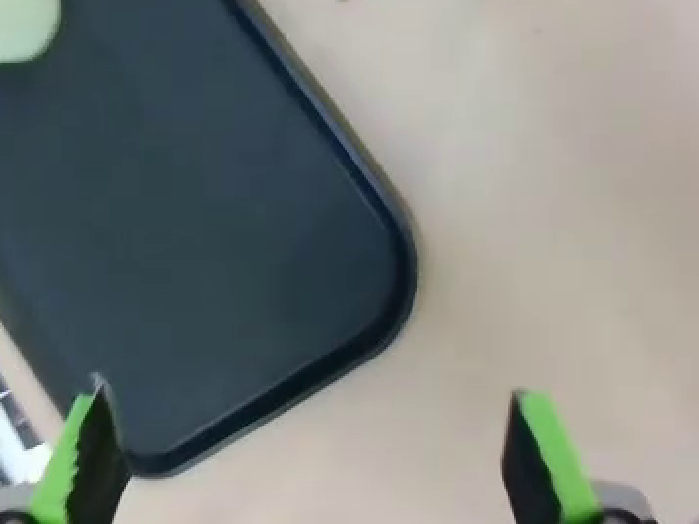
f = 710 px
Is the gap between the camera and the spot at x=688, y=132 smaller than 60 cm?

Yes.

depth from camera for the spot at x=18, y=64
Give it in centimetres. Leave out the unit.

40.7

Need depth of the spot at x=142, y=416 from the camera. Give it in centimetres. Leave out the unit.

42.8

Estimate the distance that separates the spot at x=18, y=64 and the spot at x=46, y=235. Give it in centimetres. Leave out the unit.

11.1

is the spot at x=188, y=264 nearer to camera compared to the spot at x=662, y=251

No.

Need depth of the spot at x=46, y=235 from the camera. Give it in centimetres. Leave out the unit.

42.6

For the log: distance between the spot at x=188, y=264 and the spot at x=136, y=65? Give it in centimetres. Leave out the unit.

11.8

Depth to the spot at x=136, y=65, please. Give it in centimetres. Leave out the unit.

38.2

